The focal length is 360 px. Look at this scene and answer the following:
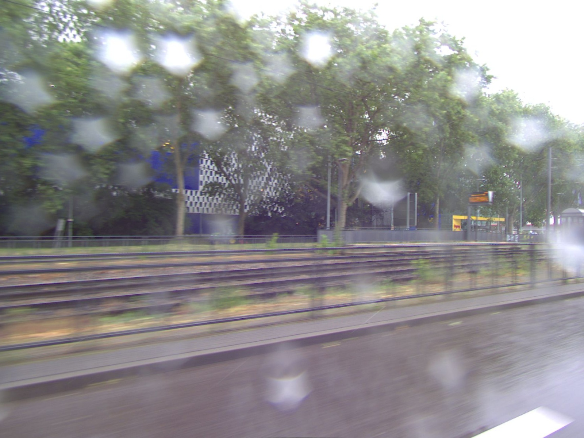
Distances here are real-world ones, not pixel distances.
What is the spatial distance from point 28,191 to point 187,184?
21168 mm

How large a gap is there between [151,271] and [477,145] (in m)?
38.2

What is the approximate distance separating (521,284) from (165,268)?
418 inches

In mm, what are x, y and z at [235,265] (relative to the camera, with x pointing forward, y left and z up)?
(13730, 2129, -1686)

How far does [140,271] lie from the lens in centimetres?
1204

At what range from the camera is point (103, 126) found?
70.8 feet

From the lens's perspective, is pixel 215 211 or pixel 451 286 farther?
pixel 215 211

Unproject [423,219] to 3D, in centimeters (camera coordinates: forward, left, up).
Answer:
(6275, -2333, -14)

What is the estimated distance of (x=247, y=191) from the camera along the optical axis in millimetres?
46372

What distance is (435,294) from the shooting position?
21.0 ft

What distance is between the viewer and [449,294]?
6.43m

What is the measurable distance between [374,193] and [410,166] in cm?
1255

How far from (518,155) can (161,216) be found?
44.2 metres

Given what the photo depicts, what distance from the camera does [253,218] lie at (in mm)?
46024

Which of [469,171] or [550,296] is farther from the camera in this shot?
[469,171]

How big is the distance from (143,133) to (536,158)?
5168cm

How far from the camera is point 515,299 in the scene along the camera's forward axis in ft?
21.4

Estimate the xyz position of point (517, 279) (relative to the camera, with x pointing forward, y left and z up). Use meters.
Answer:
(7.62, -4.88, -1.25)

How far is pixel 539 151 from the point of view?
45549 mm

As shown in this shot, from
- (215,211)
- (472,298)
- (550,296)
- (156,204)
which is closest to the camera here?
(472,298)

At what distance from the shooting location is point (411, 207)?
116 feet

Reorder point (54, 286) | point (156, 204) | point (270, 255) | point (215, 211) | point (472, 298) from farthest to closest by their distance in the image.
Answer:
1. point (215, 211)
2. point (156, 204)
3. point (270, 255)
4. point (54, 286)
5. point (472, 298)

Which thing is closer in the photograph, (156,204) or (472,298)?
(472,298)
